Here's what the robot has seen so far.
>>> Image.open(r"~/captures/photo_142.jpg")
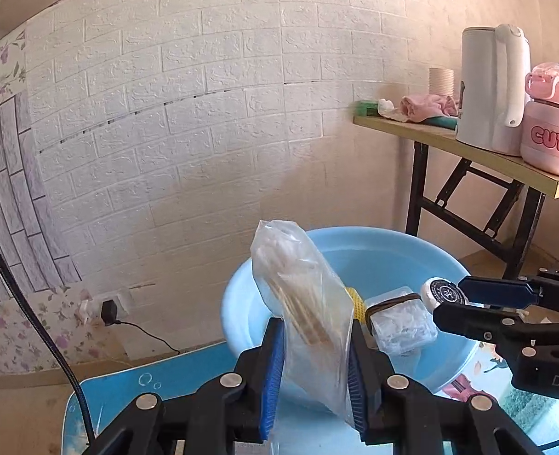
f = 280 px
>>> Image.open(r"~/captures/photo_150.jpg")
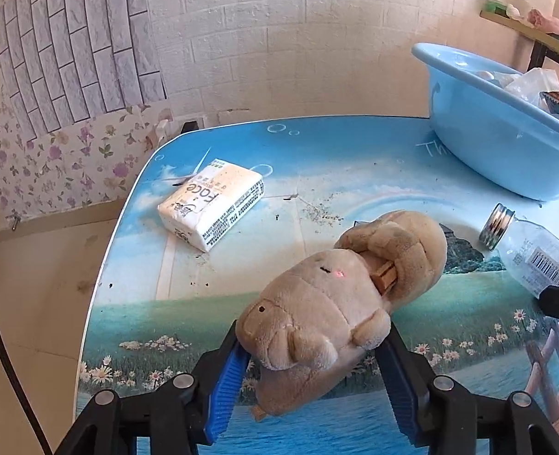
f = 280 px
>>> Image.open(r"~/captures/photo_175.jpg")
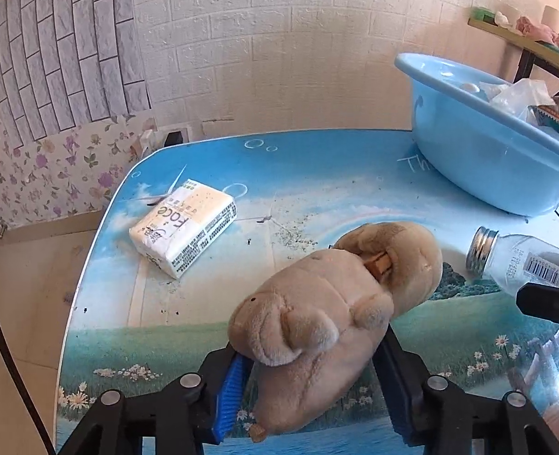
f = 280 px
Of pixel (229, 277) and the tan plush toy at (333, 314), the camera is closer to the tan plush toy at (333, 314).
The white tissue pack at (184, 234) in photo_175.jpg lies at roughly 16.6 centimetres from the camera.
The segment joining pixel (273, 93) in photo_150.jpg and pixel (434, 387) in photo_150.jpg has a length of 78.8 centimetres.
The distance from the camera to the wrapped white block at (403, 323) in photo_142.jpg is 21.3 centimetres.
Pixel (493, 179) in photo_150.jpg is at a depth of 19.9 centimetres.
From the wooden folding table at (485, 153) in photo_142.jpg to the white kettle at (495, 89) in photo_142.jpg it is 11.0 centimetres.
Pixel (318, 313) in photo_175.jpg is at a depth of 7.9 centimetres.
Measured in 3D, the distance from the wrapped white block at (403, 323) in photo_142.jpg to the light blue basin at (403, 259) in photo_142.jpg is 13.3 centimetres.
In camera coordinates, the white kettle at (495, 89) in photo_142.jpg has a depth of 29.9 centimetres.
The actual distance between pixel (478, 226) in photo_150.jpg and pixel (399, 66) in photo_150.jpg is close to 67.5 centimetres.
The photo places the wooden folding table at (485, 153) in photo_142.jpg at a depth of 35.1 centimetres.
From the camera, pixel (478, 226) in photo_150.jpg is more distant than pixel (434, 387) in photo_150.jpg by 10.9 centimetres.
